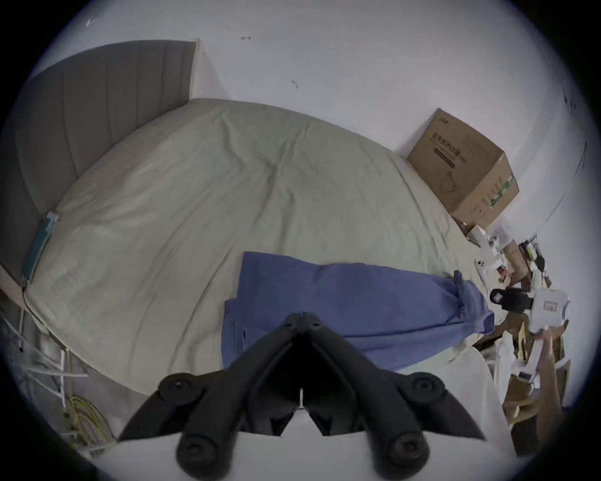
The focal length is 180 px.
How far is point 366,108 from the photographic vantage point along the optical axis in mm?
826

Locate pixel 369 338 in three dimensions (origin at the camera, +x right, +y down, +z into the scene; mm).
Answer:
(93, 133, 207)

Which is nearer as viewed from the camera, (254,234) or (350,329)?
(350,329)

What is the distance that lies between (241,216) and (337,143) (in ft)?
1.906

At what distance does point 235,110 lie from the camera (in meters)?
0.619

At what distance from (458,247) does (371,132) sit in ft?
2.831

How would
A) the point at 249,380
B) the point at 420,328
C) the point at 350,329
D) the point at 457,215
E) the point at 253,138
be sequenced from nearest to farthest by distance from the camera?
the point at 249,380, the point at 350,329, the point at 420,328, the point at 253,138, the point at 457,215

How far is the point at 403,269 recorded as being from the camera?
1.069 feet

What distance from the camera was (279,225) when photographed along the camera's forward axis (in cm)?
28.9

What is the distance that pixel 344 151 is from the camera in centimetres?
61.9

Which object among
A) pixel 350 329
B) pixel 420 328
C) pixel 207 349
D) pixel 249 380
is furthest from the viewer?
pixel 420 328

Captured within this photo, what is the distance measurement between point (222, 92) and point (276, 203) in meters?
0.935

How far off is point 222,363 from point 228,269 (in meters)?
0.117

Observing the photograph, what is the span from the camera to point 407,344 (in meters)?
0.210

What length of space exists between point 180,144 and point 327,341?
0.521 m

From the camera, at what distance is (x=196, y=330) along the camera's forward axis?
0.523 feet

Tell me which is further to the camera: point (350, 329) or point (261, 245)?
point (261, 245)

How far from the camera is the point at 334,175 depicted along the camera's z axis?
1.510 ft

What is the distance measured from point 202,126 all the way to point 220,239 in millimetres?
473

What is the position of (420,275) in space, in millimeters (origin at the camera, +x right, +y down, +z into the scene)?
(259, 73, 325)

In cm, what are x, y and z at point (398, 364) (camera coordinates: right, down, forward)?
(14.1, 17.8, 19.1)

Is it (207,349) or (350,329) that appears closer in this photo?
(207,349)

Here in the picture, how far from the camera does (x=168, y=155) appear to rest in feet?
1.030
